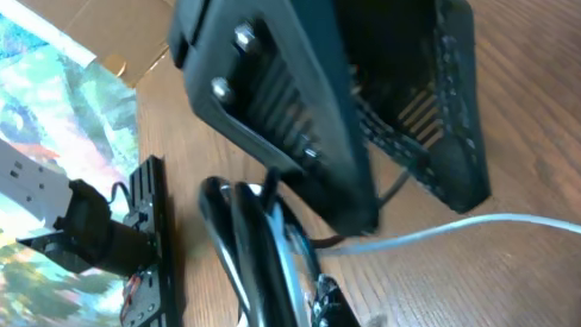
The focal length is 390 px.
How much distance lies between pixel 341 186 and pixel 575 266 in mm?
229

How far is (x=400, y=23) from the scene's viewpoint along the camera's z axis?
153mm

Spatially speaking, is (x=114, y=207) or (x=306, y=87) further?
(x=114, y=207)

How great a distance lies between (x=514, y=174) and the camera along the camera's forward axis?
296mm

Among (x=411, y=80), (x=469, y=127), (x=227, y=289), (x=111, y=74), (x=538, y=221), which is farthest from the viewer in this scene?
(x=111, y=74)

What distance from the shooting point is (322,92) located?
10.1cm

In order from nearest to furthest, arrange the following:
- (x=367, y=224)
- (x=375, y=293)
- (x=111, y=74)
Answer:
(x=367, y=224), (x=375, y=293), (x=111, y=74)

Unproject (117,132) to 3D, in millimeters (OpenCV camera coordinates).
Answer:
(-463, -82, 1047)

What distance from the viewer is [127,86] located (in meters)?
0.969

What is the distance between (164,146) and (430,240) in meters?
0.520

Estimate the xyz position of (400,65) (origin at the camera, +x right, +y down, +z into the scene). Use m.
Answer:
(0.045, -0.040, 0.159)

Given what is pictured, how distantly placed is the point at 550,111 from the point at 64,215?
473 mm

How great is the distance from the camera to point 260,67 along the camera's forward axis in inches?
4.74

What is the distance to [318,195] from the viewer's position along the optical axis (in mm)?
113

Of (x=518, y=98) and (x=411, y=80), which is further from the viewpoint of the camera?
(x=518, y=98)

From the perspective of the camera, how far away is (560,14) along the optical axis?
340mm

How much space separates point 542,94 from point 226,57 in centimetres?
29.8

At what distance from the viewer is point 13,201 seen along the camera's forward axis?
36.3 centimetres

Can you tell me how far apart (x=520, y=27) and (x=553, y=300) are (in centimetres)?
24.9

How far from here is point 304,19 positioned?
100mm

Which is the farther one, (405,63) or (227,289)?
(227,289)

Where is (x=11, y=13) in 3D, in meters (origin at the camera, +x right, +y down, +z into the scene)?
(-0.565, -0.303, 0.803)

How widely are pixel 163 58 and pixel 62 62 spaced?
0.748 ft
